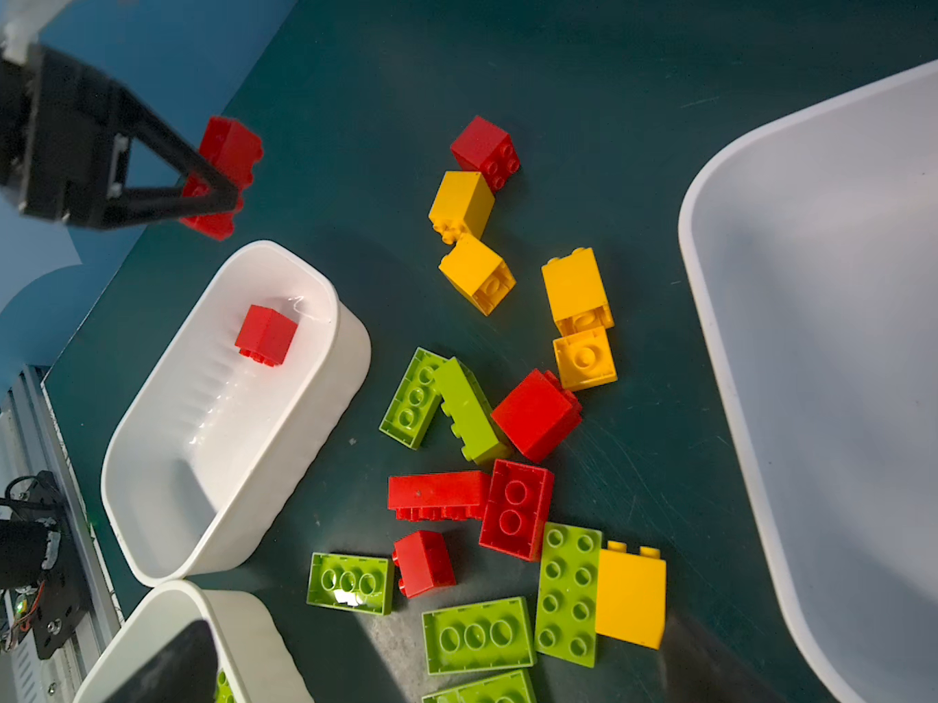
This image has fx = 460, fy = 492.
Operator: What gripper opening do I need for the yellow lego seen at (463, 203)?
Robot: 1.7 inches
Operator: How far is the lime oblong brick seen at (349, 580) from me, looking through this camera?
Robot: 12.5 inches
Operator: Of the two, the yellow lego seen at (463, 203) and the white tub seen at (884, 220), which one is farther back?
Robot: the yellow lego
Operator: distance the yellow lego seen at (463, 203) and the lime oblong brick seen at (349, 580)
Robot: 10.4 inches
